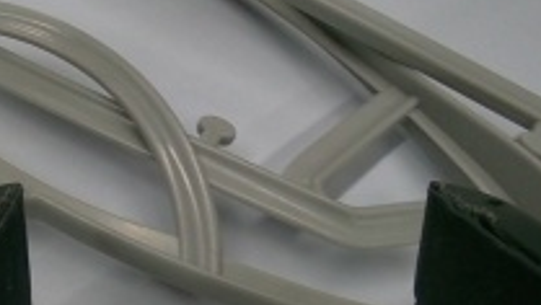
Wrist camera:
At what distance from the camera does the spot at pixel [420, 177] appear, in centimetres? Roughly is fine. About 17 cm.
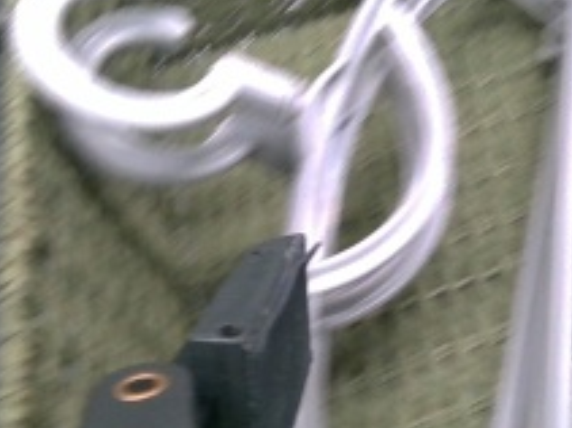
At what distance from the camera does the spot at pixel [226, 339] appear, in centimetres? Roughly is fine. About 7 cm.
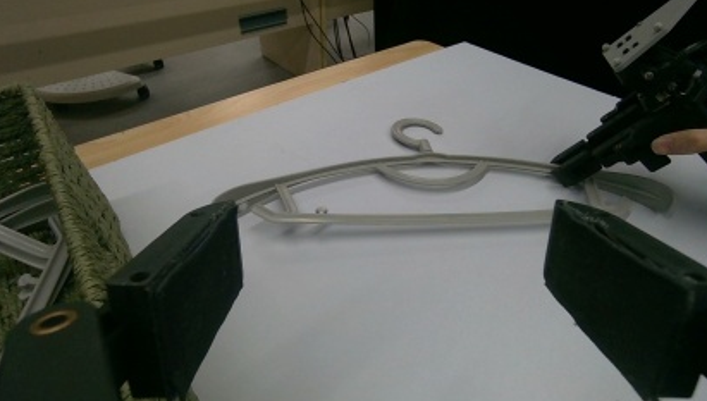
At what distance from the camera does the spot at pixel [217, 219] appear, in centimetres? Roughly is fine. About 8 cm.
